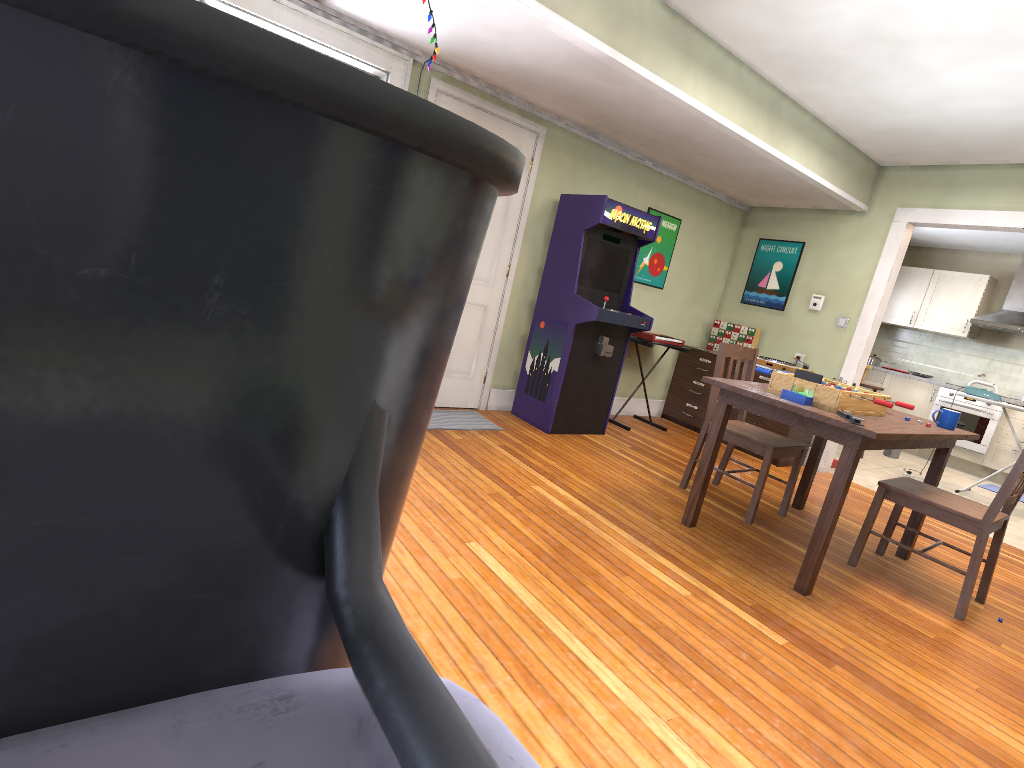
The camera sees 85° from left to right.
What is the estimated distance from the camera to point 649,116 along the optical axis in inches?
135.18

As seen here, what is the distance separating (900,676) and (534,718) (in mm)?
1401

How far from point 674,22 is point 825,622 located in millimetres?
2892

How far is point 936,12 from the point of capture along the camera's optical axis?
7.804 ft

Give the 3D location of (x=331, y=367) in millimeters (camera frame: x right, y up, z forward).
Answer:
(-47, 4, 146)

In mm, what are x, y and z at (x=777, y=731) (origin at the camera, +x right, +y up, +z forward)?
(722, -945, 1512)

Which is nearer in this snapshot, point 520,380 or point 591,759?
point 591,759

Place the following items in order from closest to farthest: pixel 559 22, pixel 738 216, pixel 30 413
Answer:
1. pixel 30 413
2. pixel 559 22
3. pixel 738 216

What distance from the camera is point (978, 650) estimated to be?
7.273 ft

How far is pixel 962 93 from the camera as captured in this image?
3.01m

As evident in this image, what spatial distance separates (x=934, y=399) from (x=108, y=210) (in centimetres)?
800.7

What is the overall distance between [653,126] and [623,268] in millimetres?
960

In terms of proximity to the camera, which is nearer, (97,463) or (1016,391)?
(97,463)

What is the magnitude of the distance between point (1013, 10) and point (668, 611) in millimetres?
2770

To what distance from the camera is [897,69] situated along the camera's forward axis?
2916 mm

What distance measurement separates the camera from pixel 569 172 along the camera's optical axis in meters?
4.06

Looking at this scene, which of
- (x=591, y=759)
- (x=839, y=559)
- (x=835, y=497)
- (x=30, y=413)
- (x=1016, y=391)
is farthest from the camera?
(x=1016, y=391)

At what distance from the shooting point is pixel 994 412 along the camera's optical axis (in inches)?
233.83

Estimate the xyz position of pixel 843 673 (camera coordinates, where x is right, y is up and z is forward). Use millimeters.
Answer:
(1104, -964, 1851)

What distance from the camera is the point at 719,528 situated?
113.88 inches

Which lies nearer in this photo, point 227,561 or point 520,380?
point 227,561

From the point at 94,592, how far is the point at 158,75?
4.42 inches

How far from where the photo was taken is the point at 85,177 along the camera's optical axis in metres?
0.10
